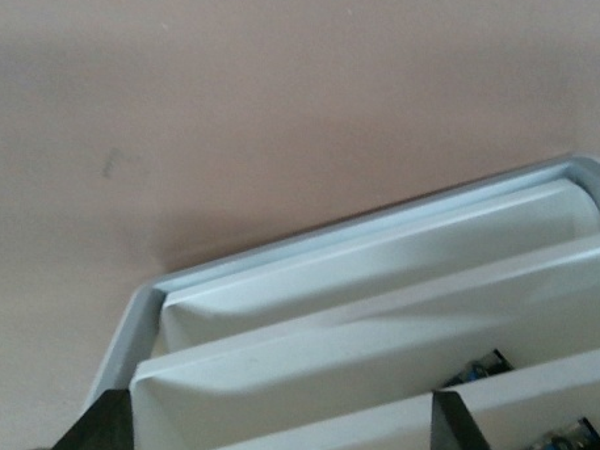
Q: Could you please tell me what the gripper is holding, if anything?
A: Nothing that can be seen.
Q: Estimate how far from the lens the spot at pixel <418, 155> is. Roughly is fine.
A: 29 centimeters
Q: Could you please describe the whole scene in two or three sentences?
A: A pale, cream-coloured organizer with a grey rim and several long, slanted compartments sits against a plain pinkish-brown surface. Small dark objects that look like electronic parts are visible in two of the compartments at the lower right. Two dark gripper fingers poke into view along the bottom edge.
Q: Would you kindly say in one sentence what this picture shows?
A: The picture shows a close view of a pale, divided organizer with a few small dark parts inside, set against a plain brownish surface, with dark gripper fingers at the bottom edge.
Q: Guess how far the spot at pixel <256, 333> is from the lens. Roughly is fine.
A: 25 centimeters
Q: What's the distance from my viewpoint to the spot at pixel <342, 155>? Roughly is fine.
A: 29 centimeters
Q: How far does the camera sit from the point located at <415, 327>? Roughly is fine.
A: 24 centimeters
